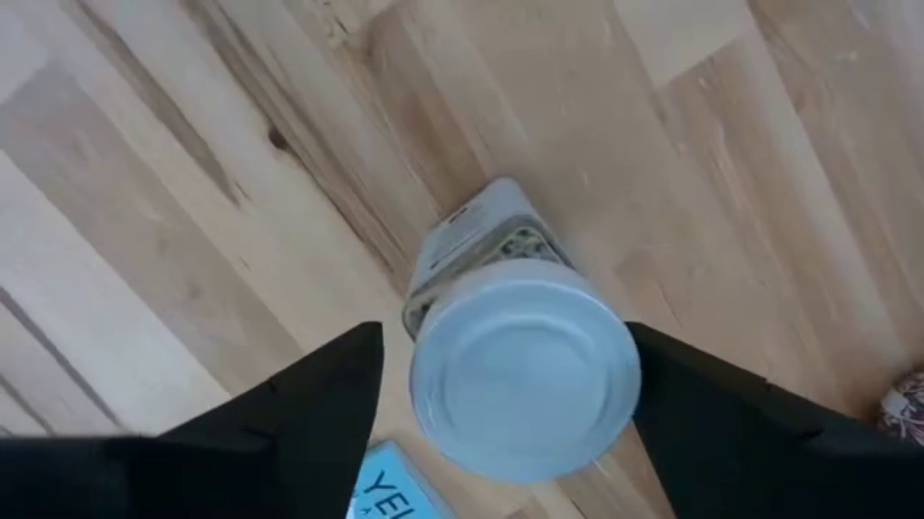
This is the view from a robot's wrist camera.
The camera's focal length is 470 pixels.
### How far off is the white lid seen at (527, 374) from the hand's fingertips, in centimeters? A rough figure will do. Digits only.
2

